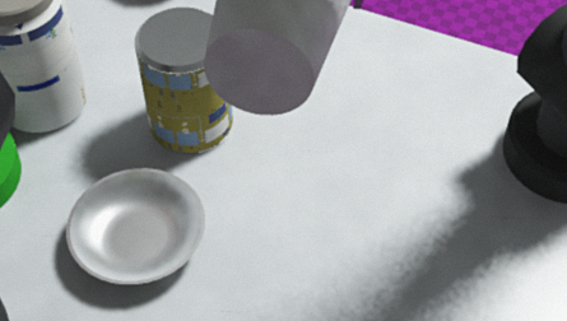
What depth does the camera see the surface at [319, 142] at, in centimetres? Leave out the unit. 83.1
Let me know the depth of the jar at [26, 37]. Answer in centimetres. Leave out the unit. 74.3
Depth order question: does the bowl at [135, 226] come after the cup at [277, 15] going away from the camera? Write 1 for yes and 0 for no. 1
What's the depth to the surface at [544, 178], in centimetres? Leave out the unit. 77.1
Could you work out the distance between the cup at [277, 15] and the can at [180, 82], in centimetres? Leave out the unit. 31.8
Estimate the distance that separates the bowl at [135, 226] and the jar at [26, 37]. Answer in centimetres. Leave out the unit. 17.3
Seen from the camera, which is farther off, the surface at [237, 71] or the can at [180, 82]? can at [180, 82]
